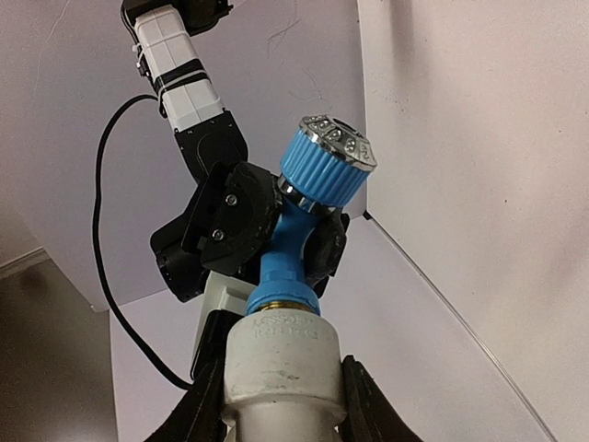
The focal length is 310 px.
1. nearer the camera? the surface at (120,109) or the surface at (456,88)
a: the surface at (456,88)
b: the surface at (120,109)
a
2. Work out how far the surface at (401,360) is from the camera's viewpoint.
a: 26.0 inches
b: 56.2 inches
a
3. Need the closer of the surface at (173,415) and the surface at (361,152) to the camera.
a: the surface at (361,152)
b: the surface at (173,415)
b
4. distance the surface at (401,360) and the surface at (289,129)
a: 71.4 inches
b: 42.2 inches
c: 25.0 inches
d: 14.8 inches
c
